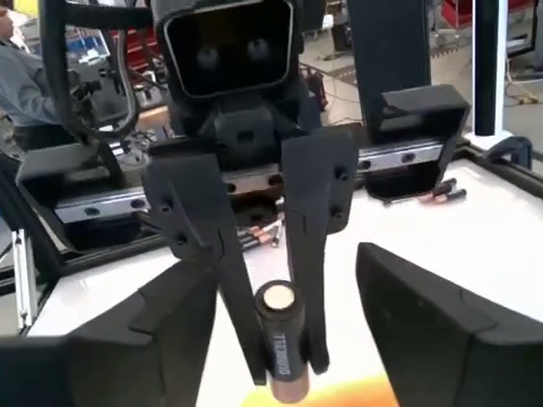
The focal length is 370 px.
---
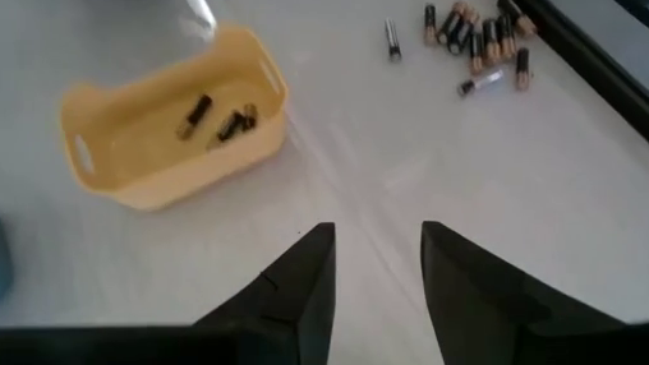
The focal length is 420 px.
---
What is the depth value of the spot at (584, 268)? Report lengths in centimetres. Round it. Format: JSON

{"value_cm": 30}

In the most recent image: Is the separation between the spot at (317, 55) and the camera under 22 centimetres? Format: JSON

{"value": false}

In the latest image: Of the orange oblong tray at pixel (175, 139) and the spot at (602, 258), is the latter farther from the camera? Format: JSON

{"value": false}

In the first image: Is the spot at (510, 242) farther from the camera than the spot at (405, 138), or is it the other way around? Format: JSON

{"value": "spot at (510, 242)"}

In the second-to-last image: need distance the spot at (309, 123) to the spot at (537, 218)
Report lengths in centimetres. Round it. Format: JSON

{"value_cm": 43}

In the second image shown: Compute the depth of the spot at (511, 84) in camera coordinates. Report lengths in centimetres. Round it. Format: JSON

{"value_cm": 37}

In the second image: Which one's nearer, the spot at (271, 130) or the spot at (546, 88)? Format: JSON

{"value": "spot at (271, 130)"}

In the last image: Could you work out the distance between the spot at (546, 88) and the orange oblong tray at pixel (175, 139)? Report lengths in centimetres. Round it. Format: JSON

{"value_cm": 33}

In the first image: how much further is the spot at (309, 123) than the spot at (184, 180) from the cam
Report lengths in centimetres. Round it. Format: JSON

{"value_cm": 2}

